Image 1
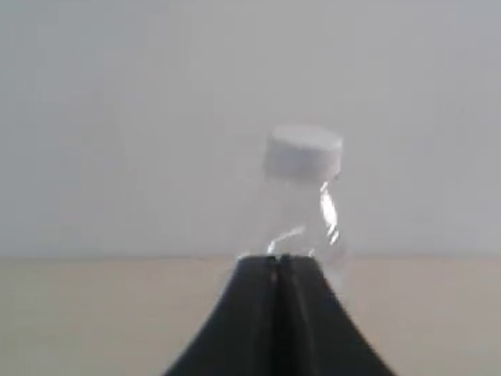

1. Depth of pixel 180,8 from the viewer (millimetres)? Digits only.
612
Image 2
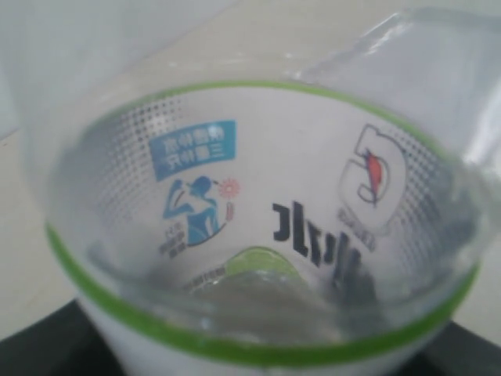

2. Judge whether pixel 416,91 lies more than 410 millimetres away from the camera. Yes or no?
no
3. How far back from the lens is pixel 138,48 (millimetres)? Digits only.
445
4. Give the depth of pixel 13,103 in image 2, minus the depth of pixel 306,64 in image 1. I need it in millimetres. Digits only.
-270
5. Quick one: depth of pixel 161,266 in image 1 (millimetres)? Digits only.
693
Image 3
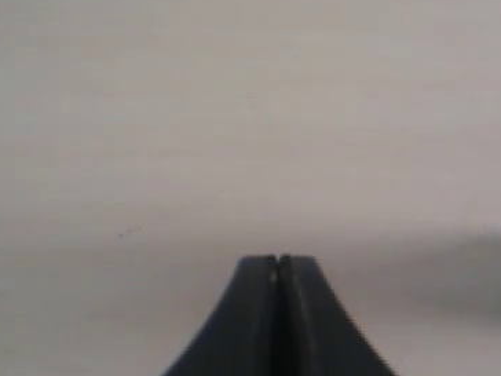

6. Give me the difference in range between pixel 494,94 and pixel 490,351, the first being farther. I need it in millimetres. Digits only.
182
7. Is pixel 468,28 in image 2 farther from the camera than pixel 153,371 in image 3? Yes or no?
yes
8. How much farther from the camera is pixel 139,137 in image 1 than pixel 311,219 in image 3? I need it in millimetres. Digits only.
274
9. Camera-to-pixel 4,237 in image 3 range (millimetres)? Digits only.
368
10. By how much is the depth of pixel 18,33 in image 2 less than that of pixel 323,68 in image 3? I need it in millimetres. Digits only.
170
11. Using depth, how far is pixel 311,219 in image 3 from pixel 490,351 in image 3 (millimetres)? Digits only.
117
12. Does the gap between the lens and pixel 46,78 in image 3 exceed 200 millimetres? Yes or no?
yes
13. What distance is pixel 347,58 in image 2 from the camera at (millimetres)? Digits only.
369
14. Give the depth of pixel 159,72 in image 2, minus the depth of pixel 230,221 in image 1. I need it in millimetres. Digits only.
-290
